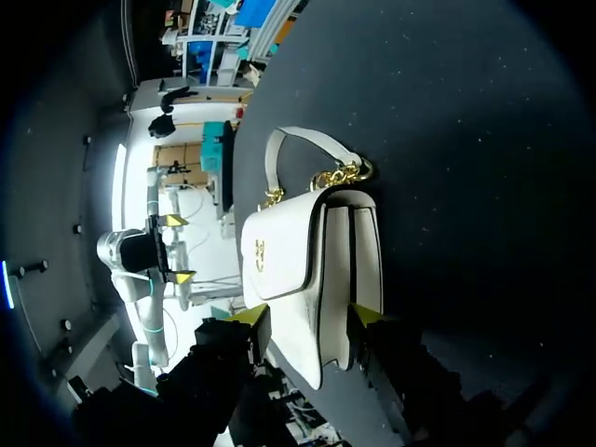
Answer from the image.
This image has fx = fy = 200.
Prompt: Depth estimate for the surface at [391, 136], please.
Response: 11 centimeters

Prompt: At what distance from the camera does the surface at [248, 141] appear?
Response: 46 centimeters

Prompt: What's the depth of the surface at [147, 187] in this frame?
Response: 99 centimeters

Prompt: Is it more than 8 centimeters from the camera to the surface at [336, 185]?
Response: yes

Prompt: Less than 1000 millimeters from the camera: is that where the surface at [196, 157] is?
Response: no

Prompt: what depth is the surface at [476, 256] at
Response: 7 centimeters

